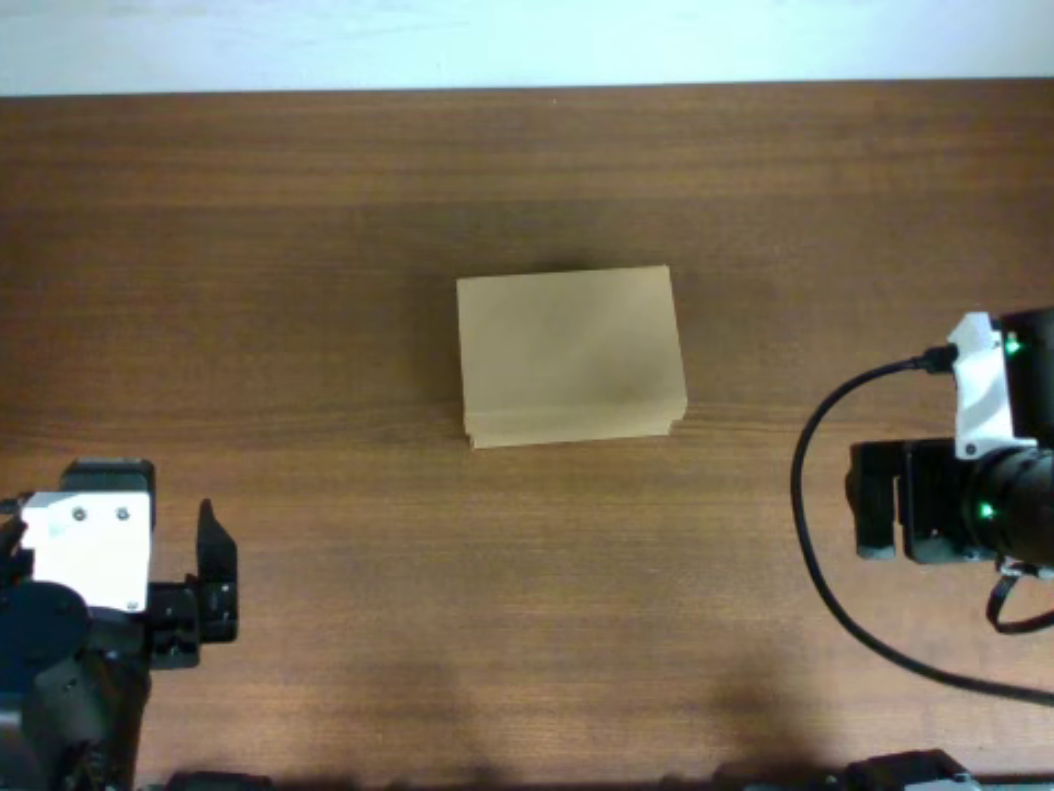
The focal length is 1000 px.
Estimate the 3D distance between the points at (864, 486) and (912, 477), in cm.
2.8
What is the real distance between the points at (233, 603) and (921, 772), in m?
0.477
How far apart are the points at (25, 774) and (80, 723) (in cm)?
2.9
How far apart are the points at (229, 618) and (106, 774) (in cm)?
13.6
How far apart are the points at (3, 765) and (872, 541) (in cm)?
44.3
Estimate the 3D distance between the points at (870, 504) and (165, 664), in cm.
40.6
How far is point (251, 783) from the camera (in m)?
0.702
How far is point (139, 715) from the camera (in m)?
0.500
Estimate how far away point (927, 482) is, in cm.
53.7
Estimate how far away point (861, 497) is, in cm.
55.7
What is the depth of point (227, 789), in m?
0.694
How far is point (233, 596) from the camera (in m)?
0.573
